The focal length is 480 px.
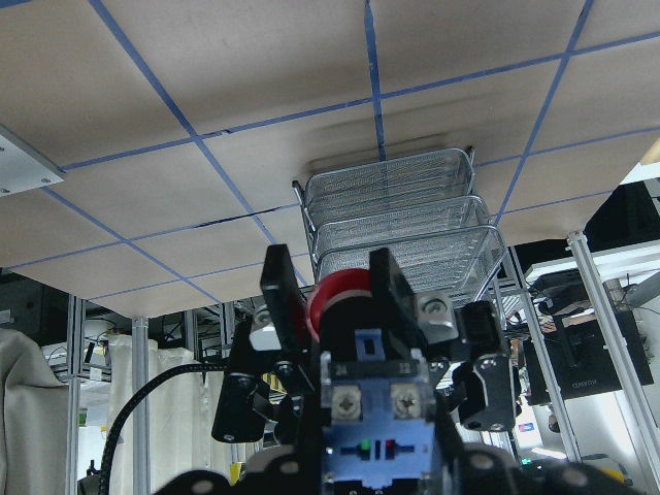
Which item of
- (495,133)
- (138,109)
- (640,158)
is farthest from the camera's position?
(640,158)

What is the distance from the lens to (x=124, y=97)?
0.541 metres

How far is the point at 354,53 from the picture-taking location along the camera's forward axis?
0.533 m

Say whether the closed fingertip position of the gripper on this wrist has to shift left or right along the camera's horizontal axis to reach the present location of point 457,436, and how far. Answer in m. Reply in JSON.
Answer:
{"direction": "right", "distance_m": 0.021}

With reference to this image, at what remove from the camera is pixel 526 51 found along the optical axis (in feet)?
1.873

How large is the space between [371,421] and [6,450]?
221.4 cm

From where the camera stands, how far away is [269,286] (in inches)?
6.03

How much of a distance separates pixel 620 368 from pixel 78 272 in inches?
47.29

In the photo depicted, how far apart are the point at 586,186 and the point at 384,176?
0.469 metres

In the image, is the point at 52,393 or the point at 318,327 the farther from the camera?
the point at 52,393

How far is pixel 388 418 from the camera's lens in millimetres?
129

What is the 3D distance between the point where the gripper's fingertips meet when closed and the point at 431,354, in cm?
4.4

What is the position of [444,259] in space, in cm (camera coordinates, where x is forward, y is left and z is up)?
(77.5, -17.9, -2.1)

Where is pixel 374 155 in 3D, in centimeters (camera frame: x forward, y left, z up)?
(73.4, -6.2, 14.1)

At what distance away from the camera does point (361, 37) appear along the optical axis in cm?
51.3

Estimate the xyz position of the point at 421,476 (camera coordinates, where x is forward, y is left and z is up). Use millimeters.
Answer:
(132, -24, -64)

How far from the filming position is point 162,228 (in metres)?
0.851

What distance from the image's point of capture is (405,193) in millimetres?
826

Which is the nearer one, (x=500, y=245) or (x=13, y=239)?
(x=500, y=245)

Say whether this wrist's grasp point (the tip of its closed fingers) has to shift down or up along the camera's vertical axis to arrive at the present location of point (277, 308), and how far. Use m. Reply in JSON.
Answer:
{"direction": "up", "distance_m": 0.037}

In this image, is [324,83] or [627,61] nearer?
[324,83]

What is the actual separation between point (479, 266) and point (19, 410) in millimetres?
1913

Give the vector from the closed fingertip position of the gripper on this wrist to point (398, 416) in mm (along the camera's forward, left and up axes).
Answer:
(-32, -5, 13)

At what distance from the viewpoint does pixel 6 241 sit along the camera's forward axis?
807 mm

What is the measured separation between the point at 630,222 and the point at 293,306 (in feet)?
6.629

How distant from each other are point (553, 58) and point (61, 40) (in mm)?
552

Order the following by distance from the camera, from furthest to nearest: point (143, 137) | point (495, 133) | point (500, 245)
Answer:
point (495, 133)
point (500, 245)
point (143, 137)
